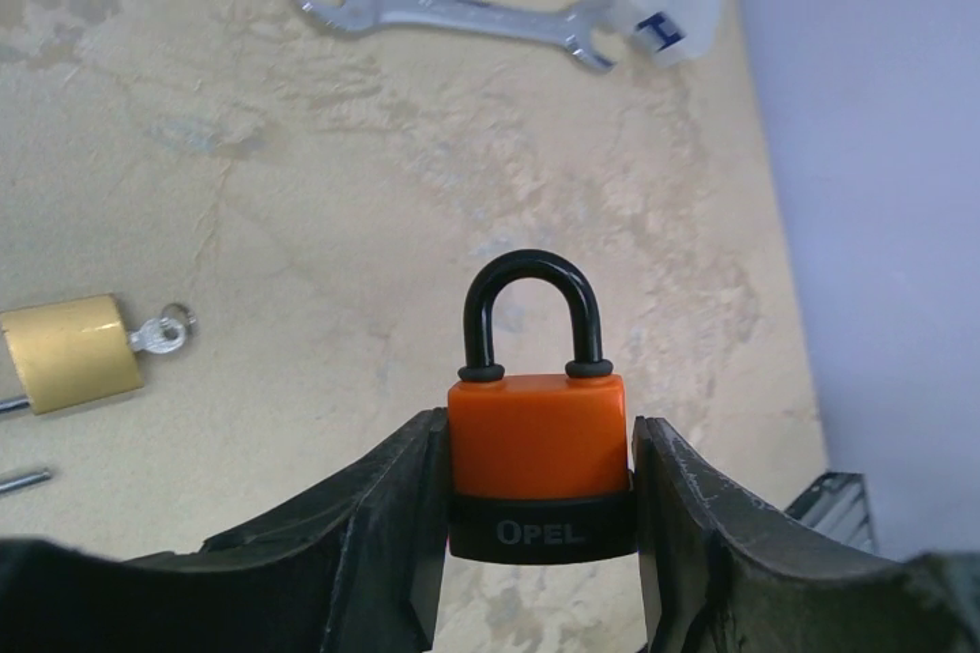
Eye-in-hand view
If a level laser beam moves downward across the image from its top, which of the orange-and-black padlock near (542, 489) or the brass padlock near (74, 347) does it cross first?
the brass padlock
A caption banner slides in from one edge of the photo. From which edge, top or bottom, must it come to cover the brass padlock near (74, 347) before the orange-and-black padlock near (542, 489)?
top
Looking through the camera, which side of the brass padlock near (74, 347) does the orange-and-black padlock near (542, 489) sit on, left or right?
right
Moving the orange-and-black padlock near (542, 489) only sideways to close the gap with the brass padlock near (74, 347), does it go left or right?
left
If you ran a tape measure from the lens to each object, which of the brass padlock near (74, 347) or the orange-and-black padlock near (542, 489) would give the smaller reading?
the orange-and-black padlock
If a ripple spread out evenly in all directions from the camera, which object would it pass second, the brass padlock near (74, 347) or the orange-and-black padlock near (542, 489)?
the brass padlock
